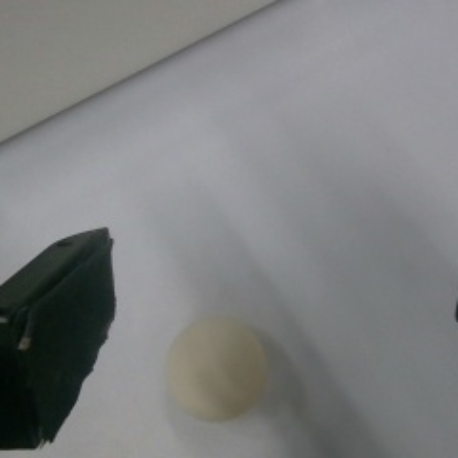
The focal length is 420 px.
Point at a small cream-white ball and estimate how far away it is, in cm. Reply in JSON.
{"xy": [216, 367], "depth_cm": 15.0}
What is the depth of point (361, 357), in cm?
18.6
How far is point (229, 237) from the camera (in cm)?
20.8
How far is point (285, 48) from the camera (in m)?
0.251
